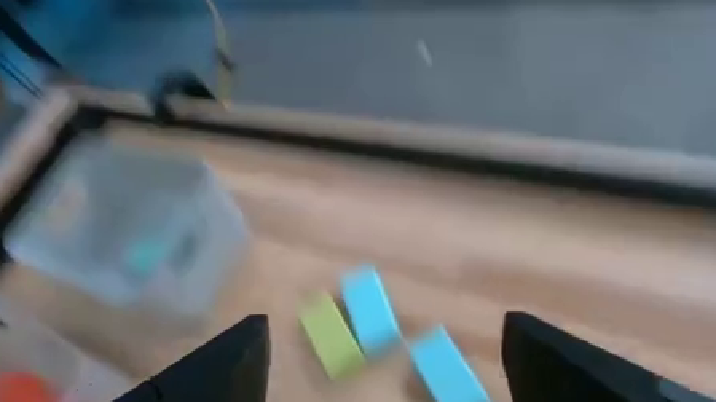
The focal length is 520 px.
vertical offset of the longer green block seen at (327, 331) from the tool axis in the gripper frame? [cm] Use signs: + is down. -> 14.1
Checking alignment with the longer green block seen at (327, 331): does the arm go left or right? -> left
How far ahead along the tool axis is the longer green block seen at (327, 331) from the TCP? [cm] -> 24.7
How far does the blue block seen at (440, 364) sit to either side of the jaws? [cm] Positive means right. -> 5.4
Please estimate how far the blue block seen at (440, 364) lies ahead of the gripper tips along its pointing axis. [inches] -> 7.9
